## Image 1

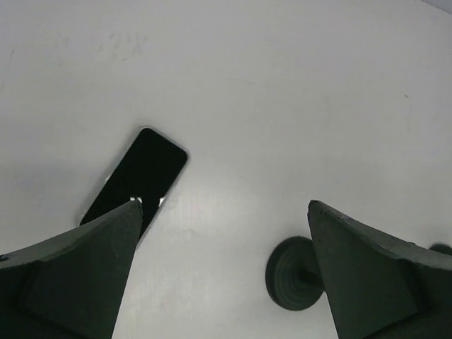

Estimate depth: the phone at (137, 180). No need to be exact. 34 cm.
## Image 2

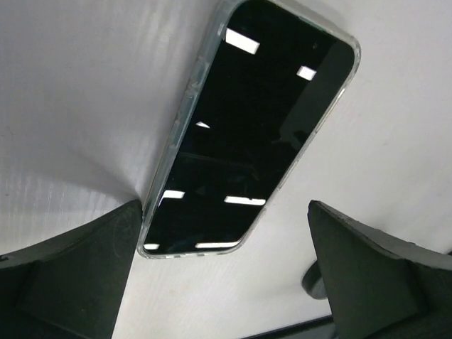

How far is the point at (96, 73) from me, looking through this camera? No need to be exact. 10 cm.
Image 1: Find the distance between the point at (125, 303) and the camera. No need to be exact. 33 cm.
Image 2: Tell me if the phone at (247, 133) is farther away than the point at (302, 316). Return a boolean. False
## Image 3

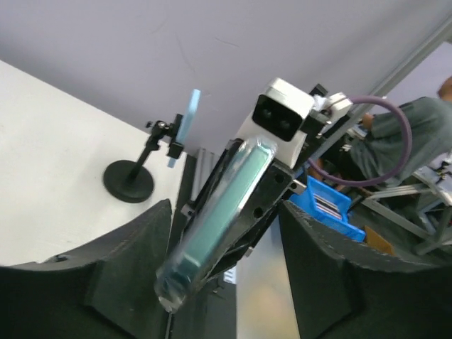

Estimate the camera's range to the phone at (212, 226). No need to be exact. 9 cm.
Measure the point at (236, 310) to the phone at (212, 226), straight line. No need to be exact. 53 cm.
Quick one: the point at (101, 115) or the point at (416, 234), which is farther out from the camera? The point at (416, 234).
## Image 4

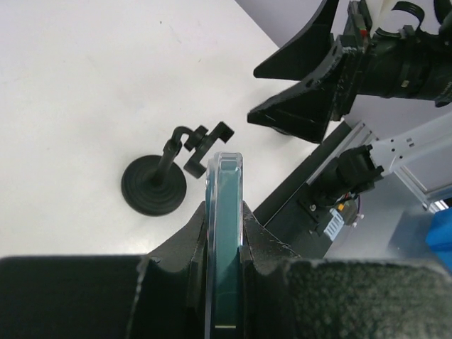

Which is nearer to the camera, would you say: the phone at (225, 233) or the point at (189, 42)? The phone at (225, 233).
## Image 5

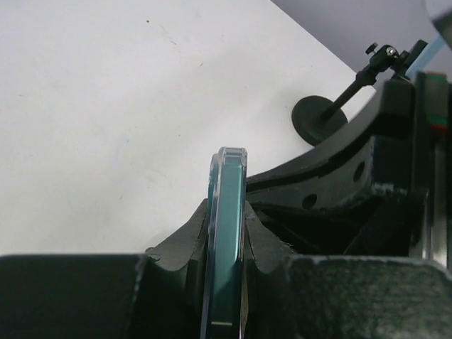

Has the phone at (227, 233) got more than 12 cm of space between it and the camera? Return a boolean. False
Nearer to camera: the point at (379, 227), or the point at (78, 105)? The point at (379, 227).
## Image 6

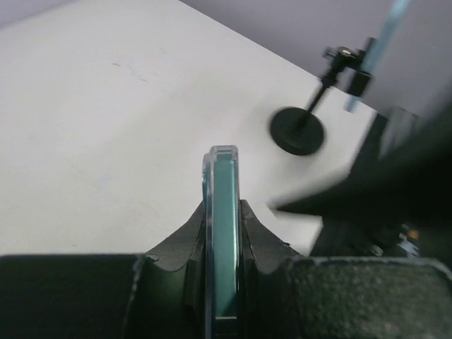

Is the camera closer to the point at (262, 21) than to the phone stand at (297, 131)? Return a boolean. False
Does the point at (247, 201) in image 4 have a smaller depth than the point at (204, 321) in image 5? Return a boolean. False
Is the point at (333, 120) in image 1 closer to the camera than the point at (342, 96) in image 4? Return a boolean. False
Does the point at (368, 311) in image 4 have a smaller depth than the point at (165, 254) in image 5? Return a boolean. True
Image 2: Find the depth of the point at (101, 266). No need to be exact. 10 cm.
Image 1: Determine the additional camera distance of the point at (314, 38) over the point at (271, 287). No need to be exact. 7 cm.
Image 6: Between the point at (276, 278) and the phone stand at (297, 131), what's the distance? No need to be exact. 47 cm.
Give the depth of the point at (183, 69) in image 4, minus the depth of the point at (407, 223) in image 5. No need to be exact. 55 cm.
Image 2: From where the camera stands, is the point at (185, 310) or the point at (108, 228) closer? The point at (108, 228).
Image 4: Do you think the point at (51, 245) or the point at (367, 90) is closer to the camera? The point at (367, 90).
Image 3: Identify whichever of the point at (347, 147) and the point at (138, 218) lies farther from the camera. The point at (347, 147).
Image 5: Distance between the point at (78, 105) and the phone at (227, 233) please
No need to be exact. 39 cm.
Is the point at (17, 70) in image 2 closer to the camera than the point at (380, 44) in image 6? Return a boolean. True
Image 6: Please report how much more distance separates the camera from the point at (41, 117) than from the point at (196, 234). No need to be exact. 33 cm.
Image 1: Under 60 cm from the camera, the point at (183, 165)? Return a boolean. True
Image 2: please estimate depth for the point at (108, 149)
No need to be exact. 12 cm.
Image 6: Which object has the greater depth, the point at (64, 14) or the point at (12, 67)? The point at (64, 14).
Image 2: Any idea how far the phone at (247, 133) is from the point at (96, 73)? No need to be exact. 7 cm.
